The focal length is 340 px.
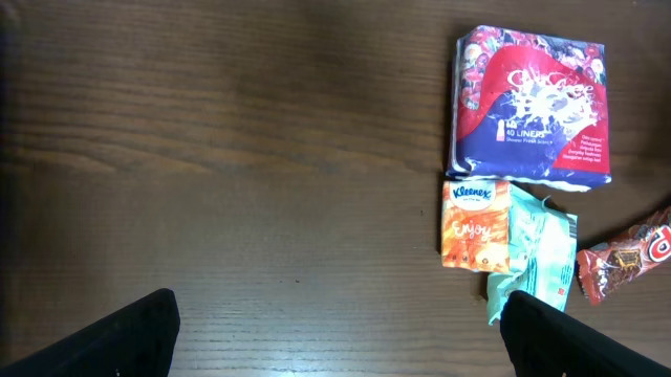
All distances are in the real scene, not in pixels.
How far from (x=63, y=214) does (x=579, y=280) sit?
17.98 inches

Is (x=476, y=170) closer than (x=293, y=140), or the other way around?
(x=476, y=170)

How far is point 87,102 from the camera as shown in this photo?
0.890 feet

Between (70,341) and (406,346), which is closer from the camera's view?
(70,341)

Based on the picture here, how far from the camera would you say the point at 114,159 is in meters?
0.271

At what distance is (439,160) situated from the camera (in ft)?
1.030

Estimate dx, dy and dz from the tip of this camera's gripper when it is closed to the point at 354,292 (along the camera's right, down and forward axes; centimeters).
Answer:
(1.5, 5.5, 19.7)

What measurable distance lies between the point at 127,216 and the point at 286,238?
0.127 m

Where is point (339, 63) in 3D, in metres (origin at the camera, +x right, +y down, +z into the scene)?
(0.001, -0.114, 0.306)

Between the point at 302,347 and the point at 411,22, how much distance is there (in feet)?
1.011

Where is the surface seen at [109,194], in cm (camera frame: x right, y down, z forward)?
(-18.2, 0.4, 26.9)

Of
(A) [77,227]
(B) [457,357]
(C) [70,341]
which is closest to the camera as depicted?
(C) [70,341]

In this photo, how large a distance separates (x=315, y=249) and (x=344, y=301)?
51mm

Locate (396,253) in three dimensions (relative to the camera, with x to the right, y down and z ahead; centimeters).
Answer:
(5.2, 5.7, 30.1)

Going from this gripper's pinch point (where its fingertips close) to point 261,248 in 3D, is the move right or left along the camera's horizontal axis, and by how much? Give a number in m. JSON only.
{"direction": "left", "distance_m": 0.063}

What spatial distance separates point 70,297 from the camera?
25.9 centimetres

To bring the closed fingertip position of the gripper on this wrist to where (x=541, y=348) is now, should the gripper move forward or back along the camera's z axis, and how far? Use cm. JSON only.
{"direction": "back", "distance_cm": 1.8}

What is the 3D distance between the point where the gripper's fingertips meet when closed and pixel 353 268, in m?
0.202

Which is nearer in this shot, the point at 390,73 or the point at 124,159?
the point at 124,159

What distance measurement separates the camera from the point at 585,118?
269 millimetres

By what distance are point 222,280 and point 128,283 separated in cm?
7.2

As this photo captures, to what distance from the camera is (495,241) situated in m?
0.274

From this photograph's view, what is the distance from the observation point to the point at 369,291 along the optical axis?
294mm

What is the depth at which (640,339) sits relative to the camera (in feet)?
1.089

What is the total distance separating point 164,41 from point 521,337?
32.1 centimetres

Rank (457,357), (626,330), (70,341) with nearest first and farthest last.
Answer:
(70,341) → (457,357) → (626,330)

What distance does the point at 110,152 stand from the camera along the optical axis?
0.271 m
